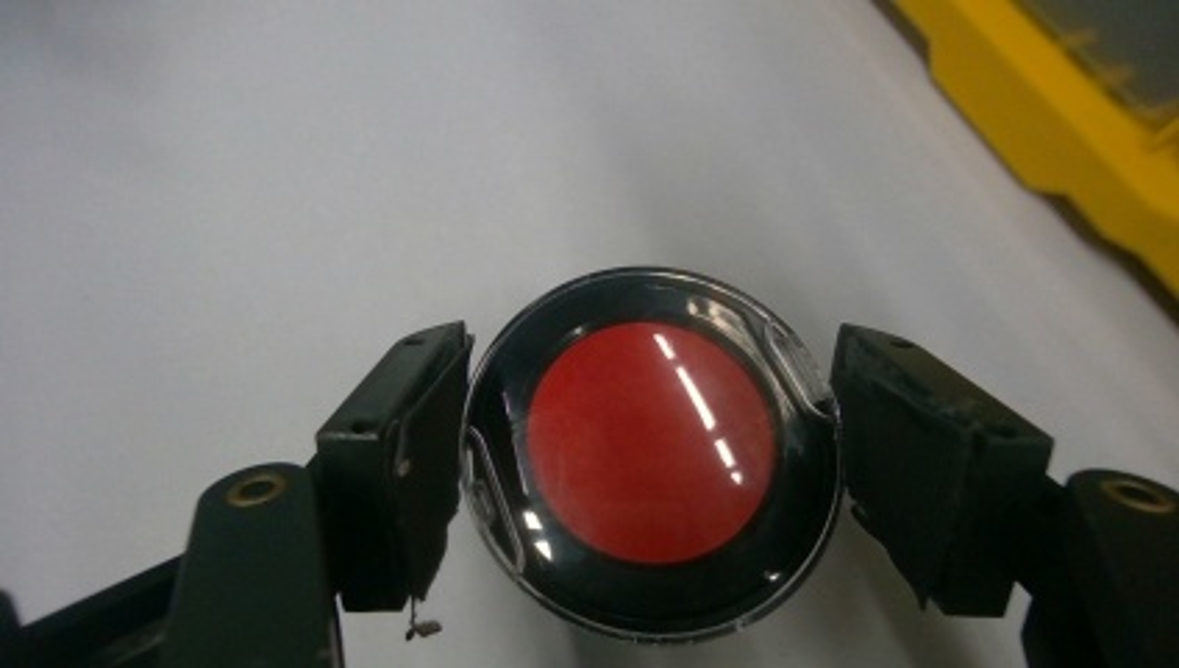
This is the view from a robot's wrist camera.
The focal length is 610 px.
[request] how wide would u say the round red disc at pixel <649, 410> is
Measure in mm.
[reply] About 34 millimetres.
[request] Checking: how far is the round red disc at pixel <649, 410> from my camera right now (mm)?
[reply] About 85 millimetres.
